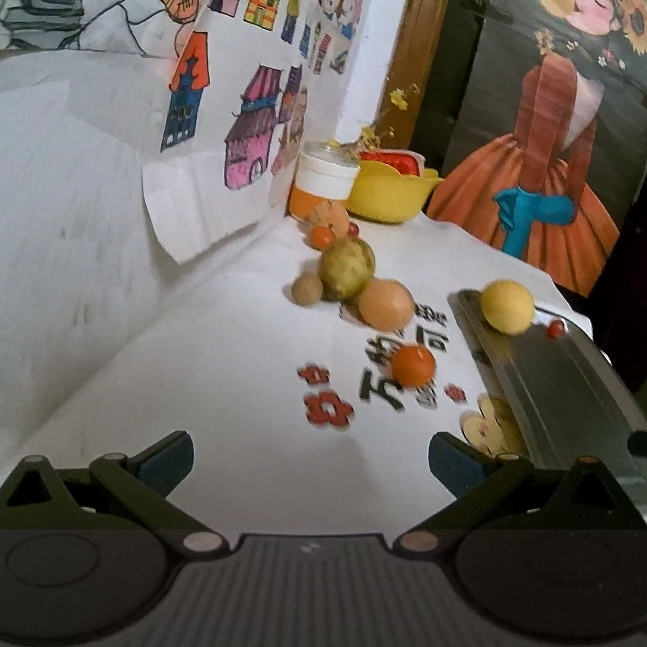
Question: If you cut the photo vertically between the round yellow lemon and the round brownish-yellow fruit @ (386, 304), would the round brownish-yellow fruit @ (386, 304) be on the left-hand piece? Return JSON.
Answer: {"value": "yes"}

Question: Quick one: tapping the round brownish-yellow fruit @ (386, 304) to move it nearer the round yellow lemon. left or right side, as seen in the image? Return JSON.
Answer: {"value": "left"}

